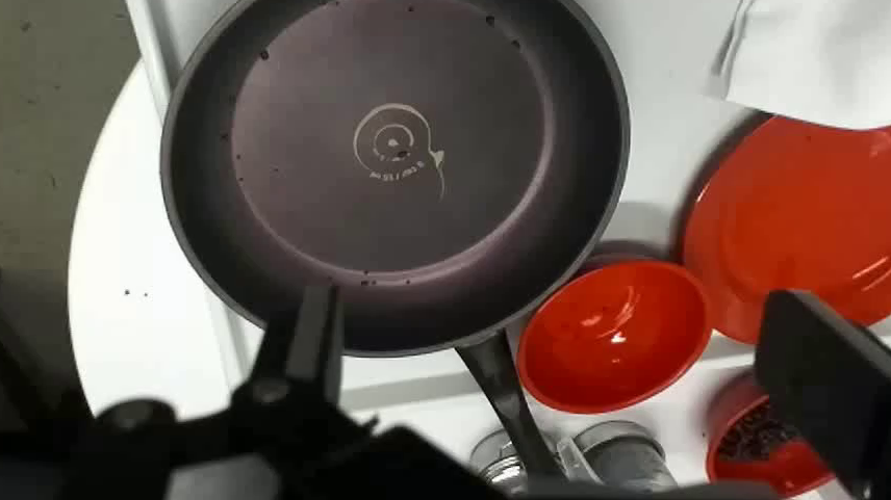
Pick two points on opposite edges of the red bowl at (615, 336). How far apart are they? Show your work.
Actual size ≈ 16.1 cm
Edges: (524, 382), (703, 292)
Size in the image = sqrt((703 - 524)^2 + (382 - 292)^2) = 200 px
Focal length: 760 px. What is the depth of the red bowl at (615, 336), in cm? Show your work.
Depth = focal length * actual size / size in the image = 760 * 16.1 / 200 = 61.2 cm
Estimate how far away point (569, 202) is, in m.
0.579
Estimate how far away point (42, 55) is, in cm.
124.0
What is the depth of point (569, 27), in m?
0.484
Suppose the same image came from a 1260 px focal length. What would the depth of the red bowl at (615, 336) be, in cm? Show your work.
Depth = focal length * actual size / size in the image = 1260 * 16.1 / 200 = 101.4 cm
